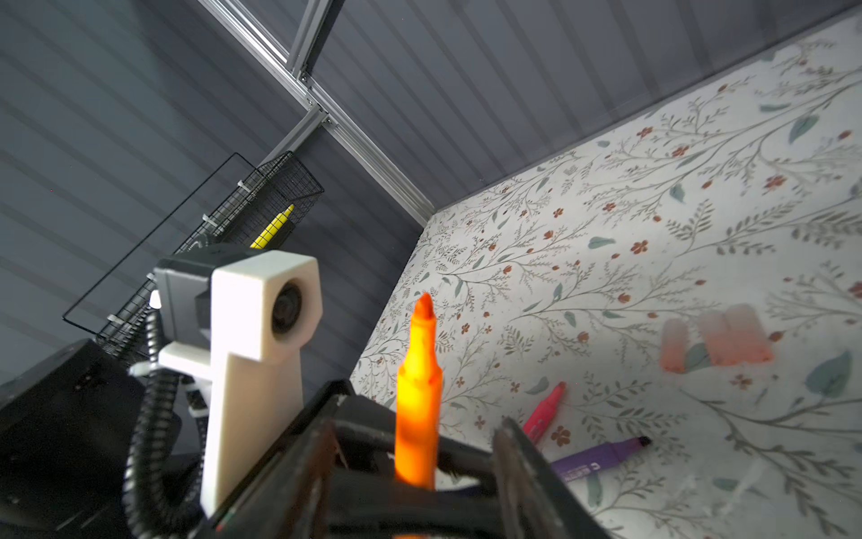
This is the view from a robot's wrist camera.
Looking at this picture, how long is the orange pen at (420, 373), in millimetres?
Roughly 61 millimetres at its longest.
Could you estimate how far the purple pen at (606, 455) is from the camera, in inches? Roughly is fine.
Approximately 9 inches.
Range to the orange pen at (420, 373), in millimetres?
About 92 millimetres.
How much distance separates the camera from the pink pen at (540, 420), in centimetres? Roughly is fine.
About 28 centimetres.
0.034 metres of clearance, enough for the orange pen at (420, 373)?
yes
